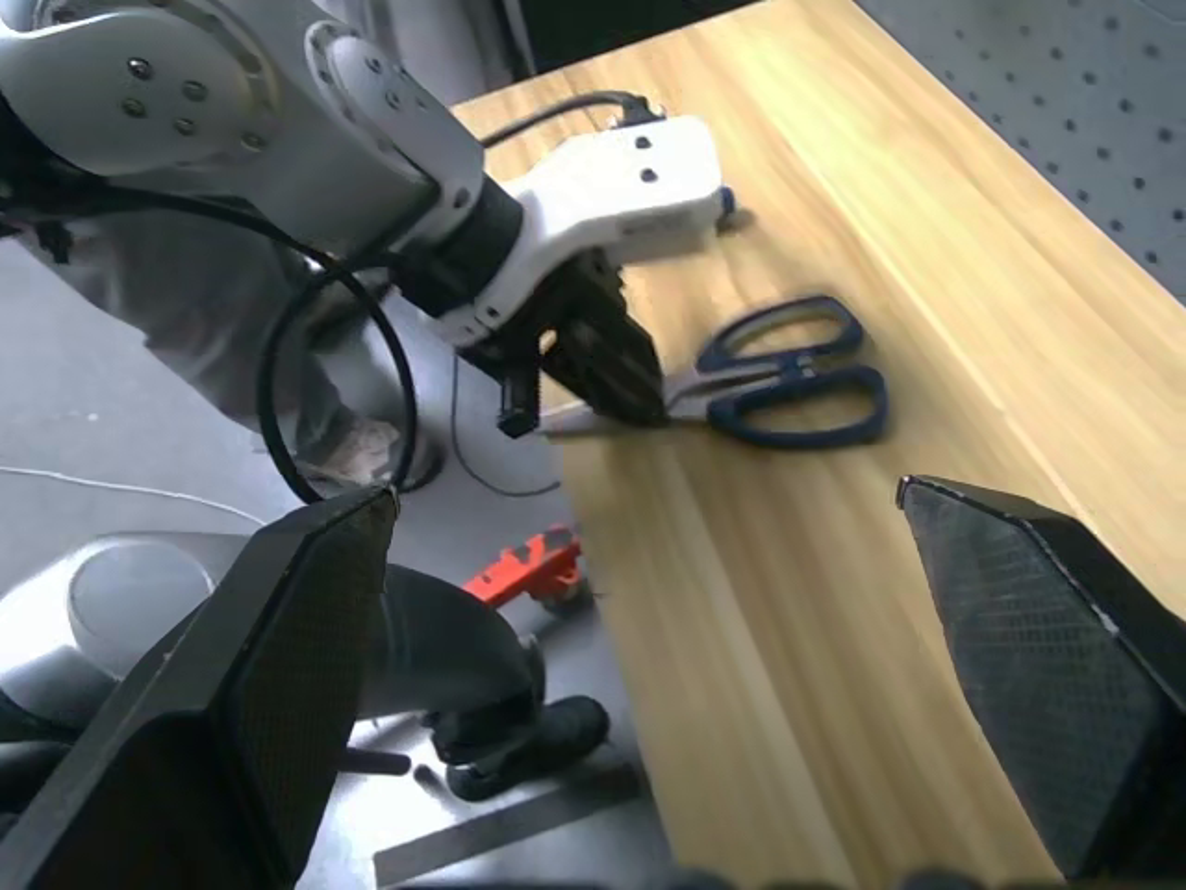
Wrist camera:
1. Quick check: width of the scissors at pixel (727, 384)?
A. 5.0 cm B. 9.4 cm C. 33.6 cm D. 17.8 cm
B
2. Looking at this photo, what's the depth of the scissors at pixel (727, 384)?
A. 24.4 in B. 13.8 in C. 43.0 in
B
